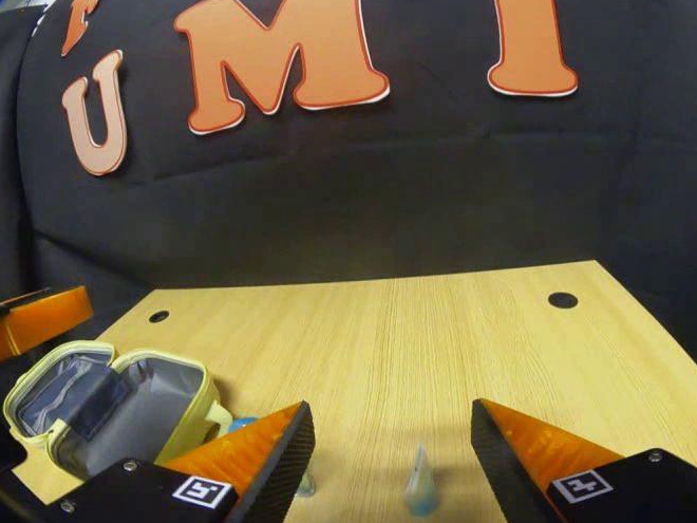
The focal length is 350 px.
Estimate the distance that separates the wooden table @ (445, 333) and the point at (471, 58). -> Just about 49.9 cm.
What's the as-the-crow-flies distance from the small suitcase @ (123, 402) to the point at (482, 208)? -> Looks like 73.1 cm.
Please tell me the depth of the point at (282, 105) as seen from the camera. -> It's about 50.8 cm away.
